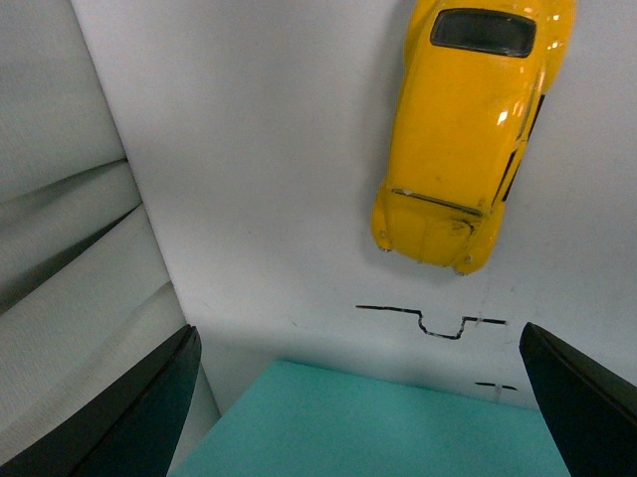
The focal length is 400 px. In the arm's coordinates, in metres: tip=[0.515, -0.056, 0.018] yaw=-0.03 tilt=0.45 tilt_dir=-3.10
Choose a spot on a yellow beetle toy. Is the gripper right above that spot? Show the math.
Yellow beetle toy: pixel (468, 130)
Where the gripper would land: (408, 232)
Offset right in the picture ~ 0.013 m
Offset up in the picture ~ 0.041 m
Picture right, in the arm's axes = (cos(yaw), sin(yaw)) = (cos(-0.03), sin(-0.03)) = (1.000, -0.030)
Picture up, in the arm's axes = (-sin(yaw), cos(yaw)) = (0.030, 1.000)
Move = offset right * picture right + offset up * picture up = 0.013 * (1.000, -0.030) + 0.041 * (0.030, 1.000) = (0.014, 0.041) m
Goal = tip + move = (0.515, -0.056) + (0.014, 0.041) = (0.529, -0.015) m
Distance to move = sqrt(0.014**2 + 0.041**2) = 0.043 m
Lined up (within 0.02 m)? 0.043 >= 0.02, so no
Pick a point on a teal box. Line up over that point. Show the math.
Teal box: pixel (368, 422)
Where the gripper would land: (408, 232)
Offset right in the picture ~ -0.002 m
Offset up in the picture ~ -0.105 m
Picture right, in the arm's axes = (cos(yaw), sin(yaw)) = (cos(-0.03), sin(-0.03)) = (1.000, -0.030)
Picture up, in the arm's axes = (-sin(yaw), cos(yaw)) = (0.030, 1.000)
Move = offset right * picture right + offset up * picture up = -0.002 * (1.000, -0.030) + (-0.105) * (0.030, 1.000) = (-0.005, -0.105) m
Goal = tip + move = (0.515, -0.056) + (-0.005, -0.105) = (0.510, -0.161) m
Distance to move = sqrt((-0.005)**2 + (-0.105)**2) = 0.105 m
Lined up already (within 0.02 m)? 0.105 >= 0.02, so no
